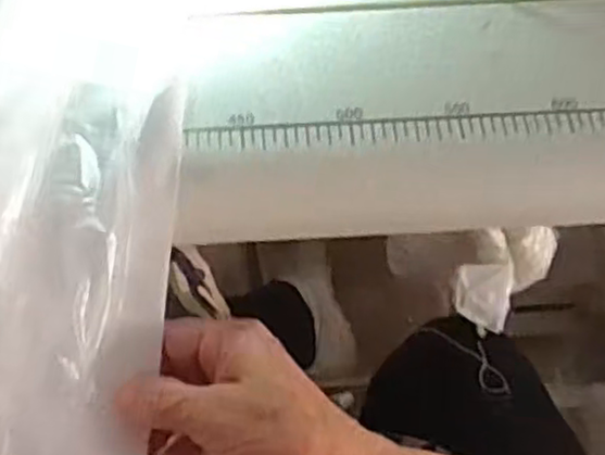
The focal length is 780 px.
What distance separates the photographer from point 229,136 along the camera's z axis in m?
0.352

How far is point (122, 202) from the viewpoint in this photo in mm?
334

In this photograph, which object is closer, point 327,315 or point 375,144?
point 375,144

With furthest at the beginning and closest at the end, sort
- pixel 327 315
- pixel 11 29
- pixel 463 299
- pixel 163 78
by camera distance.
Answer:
pixel 327 315 > pixel 463 299 > pixel 163 78 > pixel 11 29

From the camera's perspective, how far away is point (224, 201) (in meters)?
0.354

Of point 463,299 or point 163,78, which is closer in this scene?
point 163,78

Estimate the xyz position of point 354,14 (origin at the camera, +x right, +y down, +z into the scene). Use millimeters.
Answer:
(26, -105, 382)

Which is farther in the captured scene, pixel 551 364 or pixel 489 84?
pixel 551 364

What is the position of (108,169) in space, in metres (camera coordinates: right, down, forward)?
(-0.085, -0.025, 0.336)

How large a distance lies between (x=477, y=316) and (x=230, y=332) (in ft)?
0.792

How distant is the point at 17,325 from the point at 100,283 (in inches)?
1.74

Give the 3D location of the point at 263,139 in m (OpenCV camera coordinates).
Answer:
(-0.018, -0.040, 0.352)

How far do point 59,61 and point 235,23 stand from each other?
8.9cm

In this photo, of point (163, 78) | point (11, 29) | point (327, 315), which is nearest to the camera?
point (11, 29)

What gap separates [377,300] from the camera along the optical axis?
915 mm

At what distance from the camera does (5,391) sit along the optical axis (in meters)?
0.324

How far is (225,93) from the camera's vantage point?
1.183 ft

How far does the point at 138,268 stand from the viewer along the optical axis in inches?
13.40

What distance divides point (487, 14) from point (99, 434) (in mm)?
265

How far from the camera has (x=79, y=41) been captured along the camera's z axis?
34.2 centimetres

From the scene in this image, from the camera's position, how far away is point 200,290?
24.36 inches

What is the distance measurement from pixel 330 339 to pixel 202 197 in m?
0.530

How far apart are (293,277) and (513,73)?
0.525 m
